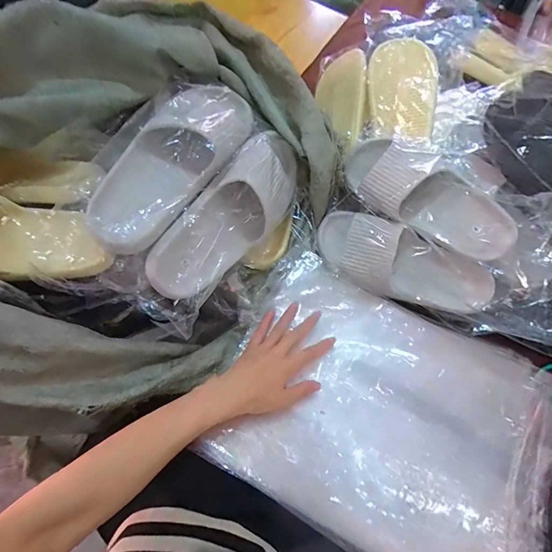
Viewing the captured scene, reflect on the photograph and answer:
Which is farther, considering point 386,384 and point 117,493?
point 386,384

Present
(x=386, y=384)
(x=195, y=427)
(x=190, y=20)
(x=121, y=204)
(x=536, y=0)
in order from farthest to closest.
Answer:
(x=536, y=0) > (x=190, y=20) > (x=386, y=384) > (x=121, y=204) > (x=195, y=427)

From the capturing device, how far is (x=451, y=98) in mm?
635

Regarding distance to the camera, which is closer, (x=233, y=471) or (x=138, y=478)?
(x=138, y=478)

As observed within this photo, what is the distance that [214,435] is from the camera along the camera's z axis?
41.0 centimetres

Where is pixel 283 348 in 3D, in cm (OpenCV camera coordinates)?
(1.0, 10.1, 49.7)

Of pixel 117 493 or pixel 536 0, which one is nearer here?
pixel 117 493

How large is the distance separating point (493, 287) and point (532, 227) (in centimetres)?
9.5

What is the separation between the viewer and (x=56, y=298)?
1.607 feet

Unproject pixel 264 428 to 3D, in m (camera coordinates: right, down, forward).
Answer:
(-0.014, 0.187, 0.437)

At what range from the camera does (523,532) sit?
0.429 m

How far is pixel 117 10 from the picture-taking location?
54.0 cm

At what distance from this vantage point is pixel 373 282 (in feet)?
1.760

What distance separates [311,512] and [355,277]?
0.312m

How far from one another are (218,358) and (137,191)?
0.833 ft

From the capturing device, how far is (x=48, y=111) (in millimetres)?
474

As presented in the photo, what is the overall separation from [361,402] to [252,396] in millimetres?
152

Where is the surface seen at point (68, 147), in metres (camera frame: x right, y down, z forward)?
(-0.285, -0.177, 0.488)

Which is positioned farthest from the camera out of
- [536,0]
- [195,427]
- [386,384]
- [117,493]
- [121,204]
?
[536,0]

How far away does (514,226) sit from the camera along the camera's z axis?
474 mm

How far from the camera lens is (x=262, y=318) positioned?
52.6cm

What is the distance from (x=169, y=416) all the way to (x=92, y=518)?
0.346 ft

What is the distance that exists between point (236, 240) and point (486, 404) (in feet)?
1.326
